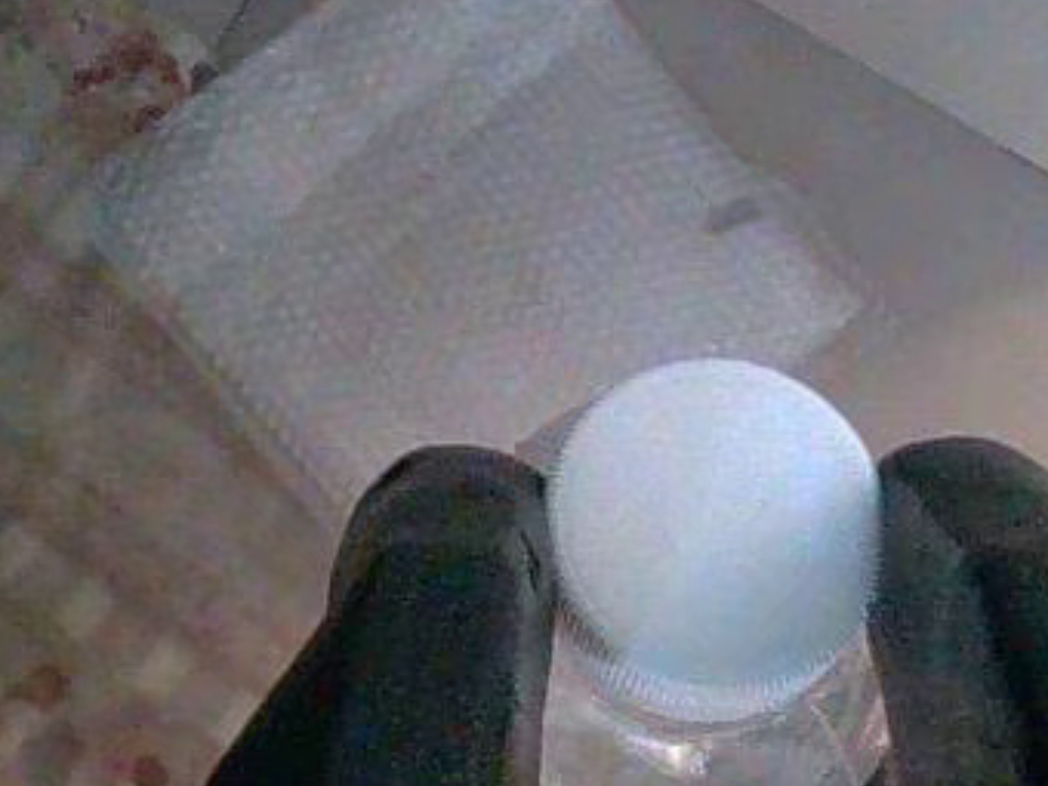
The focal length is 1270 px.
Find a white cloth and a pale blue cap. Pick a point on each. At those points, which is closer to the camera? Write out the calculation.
White cloth: at (457, 211), depth ≈ 64.8 cm
Pale blue cap: at (716, 525), depth ≈ 9.6 cm
Comparison: 9.6 < 64.8
Closer: pale blue cap
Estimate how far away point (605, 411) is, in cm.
10.2
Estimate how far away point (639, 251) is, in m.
0.640
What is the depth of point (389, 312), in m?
0.652
